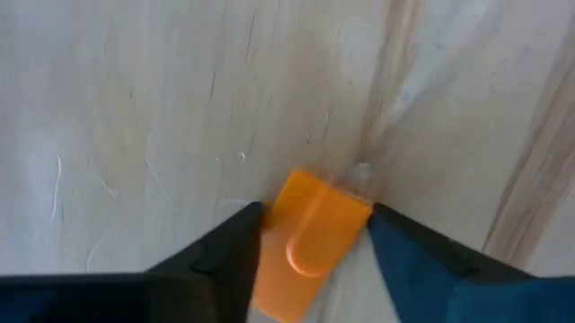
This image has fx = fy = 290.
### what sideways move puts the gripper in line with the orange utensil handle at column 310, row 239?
Left 0.1 inches

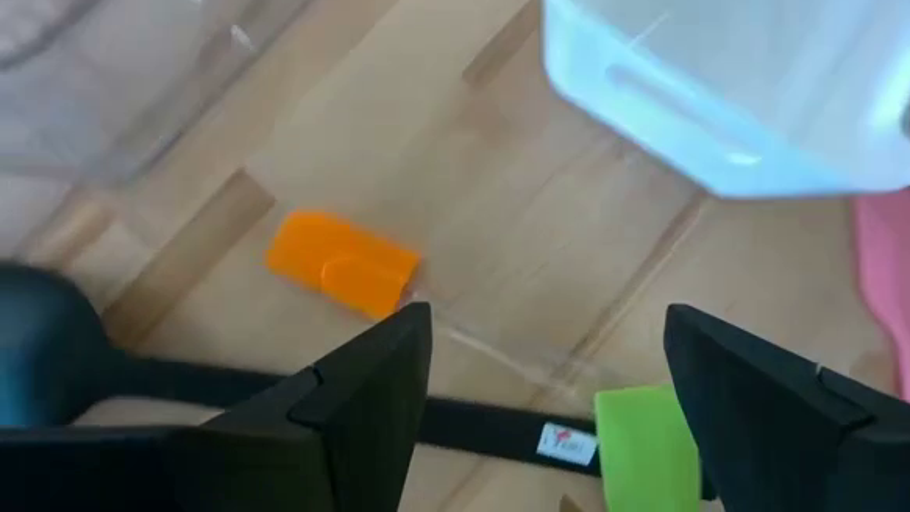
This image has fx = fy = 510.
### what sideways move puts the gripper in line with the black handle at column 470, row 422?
Left 1.0 inches

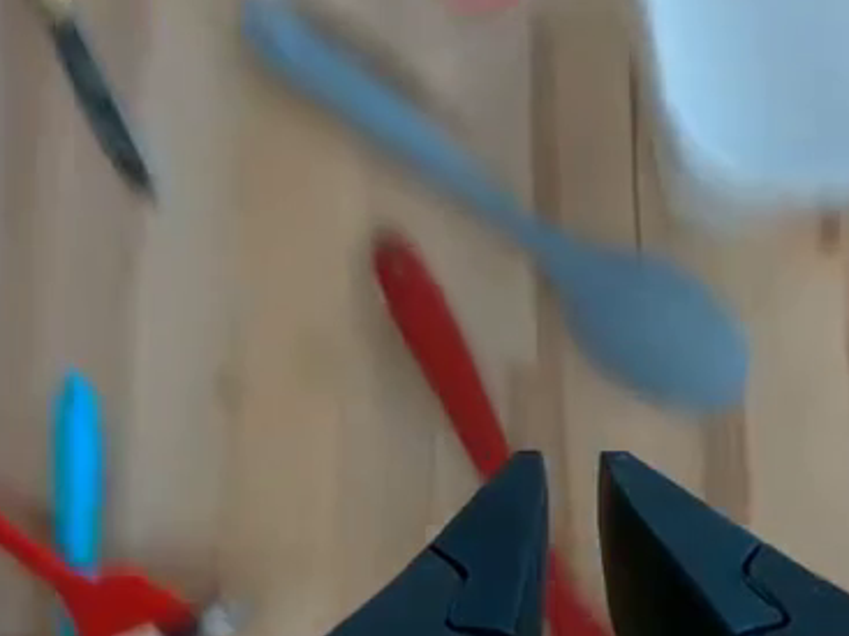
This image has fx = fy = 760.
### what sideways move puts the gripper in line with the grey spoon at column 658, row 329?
Right 1.9 inches

